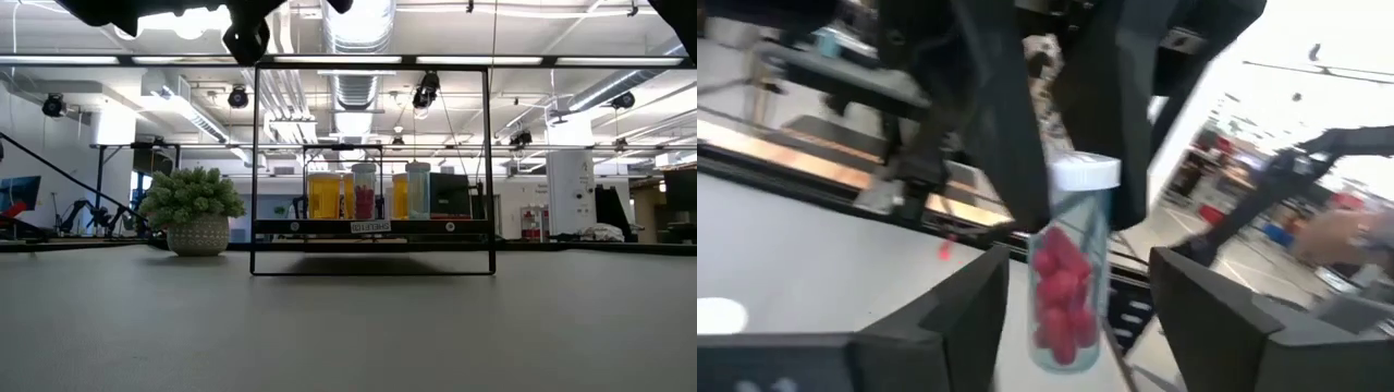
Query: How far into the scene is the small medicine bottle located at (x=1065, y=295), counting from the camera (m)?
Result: around 0.106 metres
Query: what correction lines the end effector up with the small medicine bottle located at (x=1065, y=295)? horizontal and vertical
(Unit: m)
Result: 0.005 metres left, 0.008 metres down
